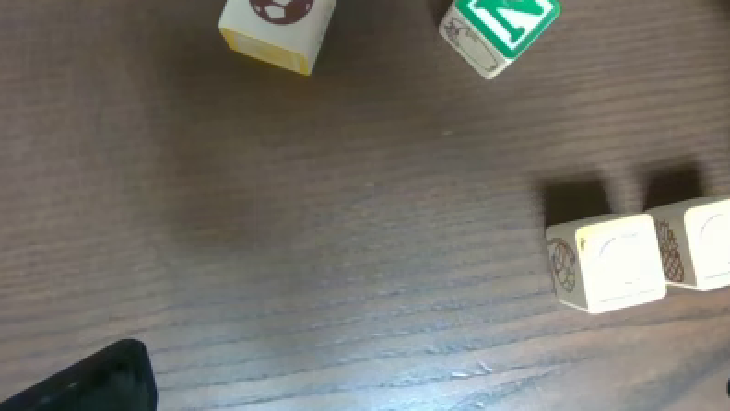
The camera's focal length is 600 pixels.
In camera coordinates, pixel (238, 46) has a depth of twenty-one centimetres.
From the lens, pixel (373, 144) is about twenty-three centimetres away.
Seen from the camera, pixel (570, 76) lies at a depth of twenty-three centimetres.
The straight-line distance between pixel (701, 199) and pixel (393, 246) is twelve centimetres.
